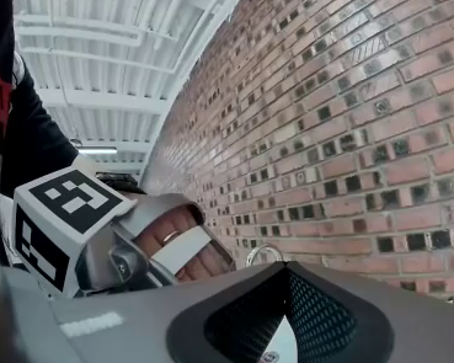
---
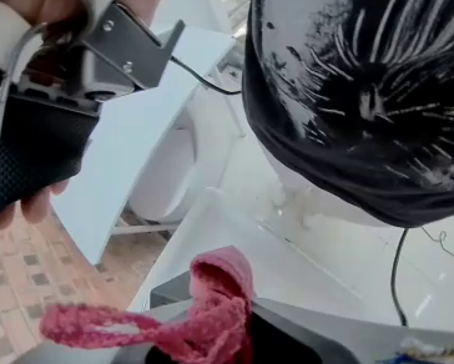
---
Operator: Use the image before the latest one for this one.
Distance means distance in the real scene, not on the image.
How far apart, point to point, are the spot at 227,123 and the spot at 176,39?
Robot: 1.081 m
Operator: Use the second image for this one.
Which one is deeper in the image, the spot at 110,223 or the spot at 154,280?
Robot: the spot at 110,223
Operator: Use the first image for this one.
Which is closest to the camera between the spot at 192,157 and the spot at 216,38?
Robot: the spot at 216,38
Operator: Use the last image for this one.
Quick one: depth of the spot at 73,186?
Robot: 0.546 m
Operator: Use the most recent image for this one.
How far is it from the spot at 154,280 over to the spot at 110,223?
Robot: 0.219 m
